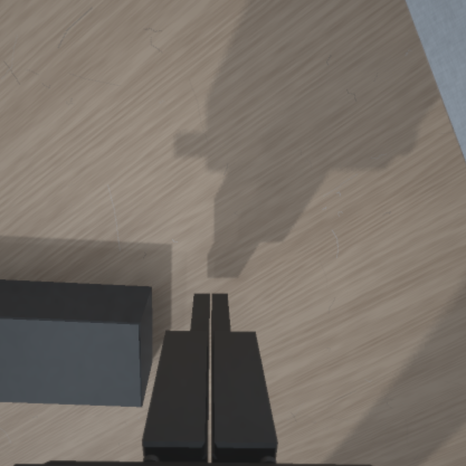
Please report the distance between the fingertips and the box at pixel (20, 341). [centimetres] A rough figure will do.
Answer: Approximately 11 centimeters.
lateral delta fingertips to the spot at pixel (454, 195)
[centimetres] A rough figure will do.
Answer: Right 15 centimeters.
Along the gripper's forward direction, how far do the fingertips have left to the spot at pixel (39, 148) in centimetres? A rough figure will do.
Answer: Approximately 2 centimeters.
